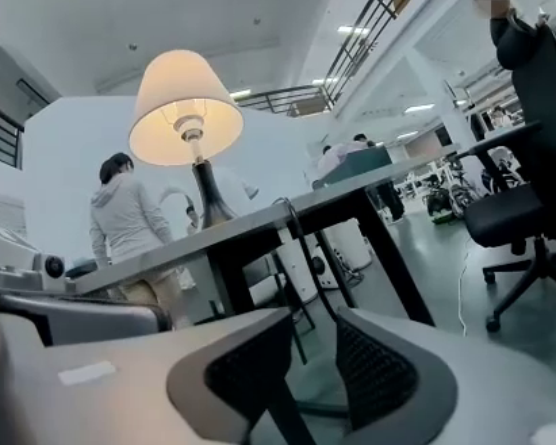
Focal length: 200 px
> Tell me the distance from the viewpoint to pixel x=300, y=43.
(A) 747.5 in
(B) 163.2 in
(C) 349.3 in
(B)
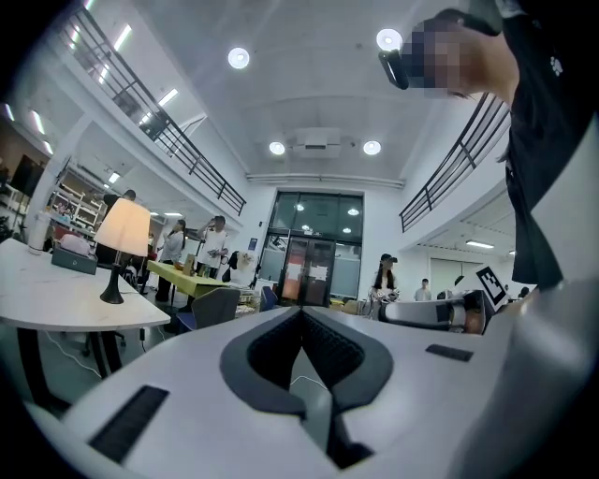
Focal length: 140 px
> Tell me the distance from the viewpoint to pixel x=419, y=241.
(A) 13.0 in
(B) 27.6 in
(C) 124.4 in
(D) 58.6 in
(C)
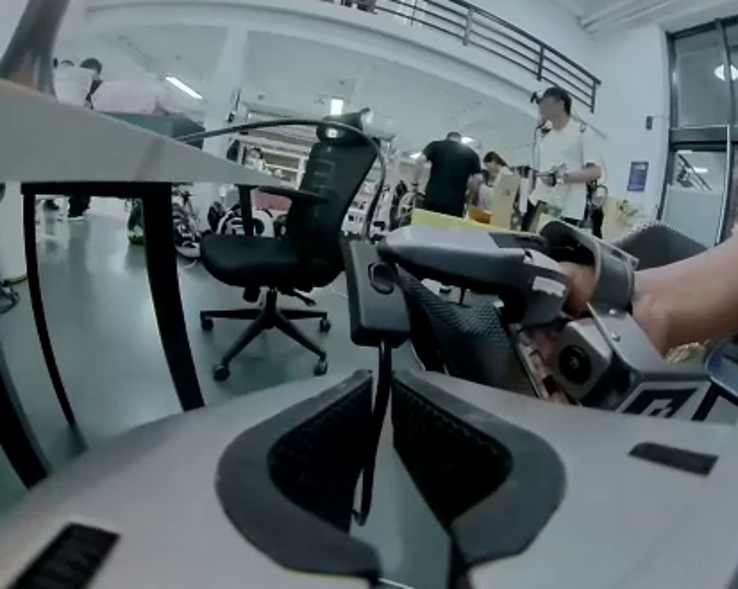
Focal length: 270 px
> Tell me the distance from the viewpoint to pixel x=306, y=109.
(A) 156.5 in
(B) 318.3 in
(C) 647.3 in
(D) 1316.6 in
(A)
